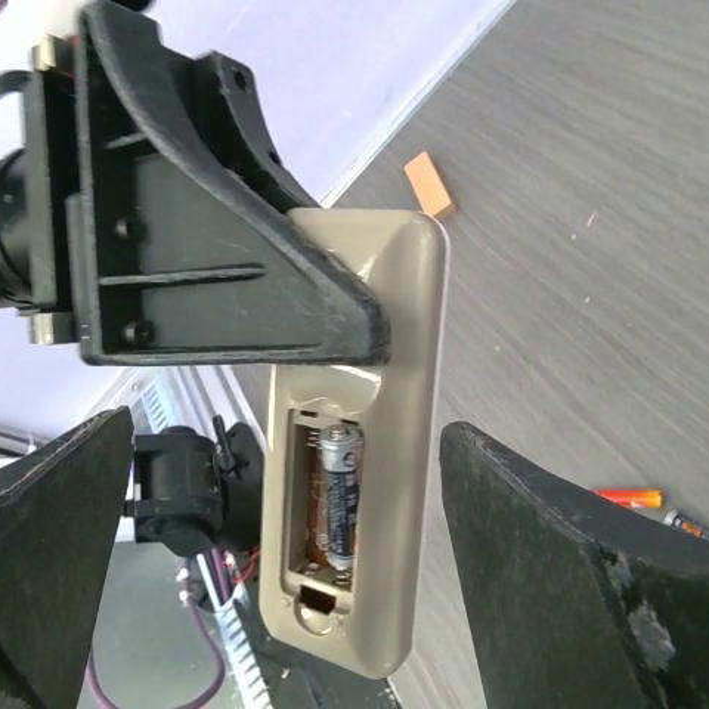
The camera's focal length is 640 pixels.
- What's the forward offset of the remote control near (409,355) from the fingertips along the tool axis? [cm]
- Approximately 2.0 cm.
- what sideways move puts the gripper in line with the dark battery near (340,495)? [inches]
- 0.6 in right.
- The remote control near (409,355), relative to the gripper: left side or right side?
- Right.
